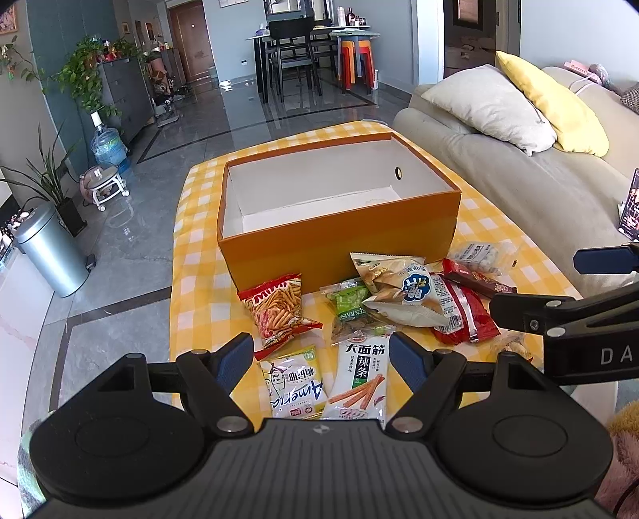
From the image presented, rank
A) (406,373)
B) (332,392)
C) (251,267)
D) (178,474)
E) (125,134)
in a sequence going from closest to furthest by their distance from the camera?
1. (178,474)
2. (406,373)
3. (332,392)
4. (251,267)
5. (125,134)

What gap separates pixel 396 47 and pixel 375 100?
570mm

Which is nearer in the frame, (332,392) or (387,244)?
(332,392)

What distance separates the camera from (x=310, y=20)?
208.7 cm

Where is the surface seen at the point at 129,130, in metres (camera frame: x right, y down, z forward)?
(-1.796, -1.284, 2.160)

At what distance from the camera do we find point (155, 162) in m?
1.928

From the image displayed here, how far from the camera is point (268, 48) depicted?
8.146ft

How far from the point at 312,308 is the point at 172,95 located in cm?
505.2

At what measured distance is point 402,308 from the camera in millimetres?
315

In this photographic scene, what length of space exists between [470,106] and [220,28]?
14.772 ft

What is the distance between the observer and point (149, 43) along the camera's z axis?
3357 mm

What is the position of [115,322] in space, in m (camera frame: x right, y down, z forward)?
(-0.750, 0.201, 0.887)

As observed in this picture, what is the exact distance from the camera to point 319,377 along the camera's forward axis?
0.295 metres

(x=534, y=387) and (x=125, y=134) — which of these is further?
(x=125, y=134)

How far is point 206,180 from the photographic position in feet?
2.157

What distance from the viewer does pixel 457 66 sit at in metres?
2.563

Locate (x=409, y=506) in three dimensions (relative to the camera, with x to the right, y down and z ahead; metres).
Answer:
(0.015, 0.041, 0.037)

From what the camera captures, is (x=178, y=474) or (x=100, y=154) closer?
(x=178, y=474)

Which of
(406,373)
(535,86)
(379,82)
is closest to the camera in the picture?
(406,373)

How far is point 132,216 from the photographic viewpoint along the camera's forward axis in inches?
55.01

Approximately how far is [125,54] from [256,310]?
3.619 meters

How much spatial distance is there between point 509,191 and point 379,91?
8.352ft

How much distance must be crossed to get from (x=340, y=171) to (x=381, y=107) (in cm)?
218.7
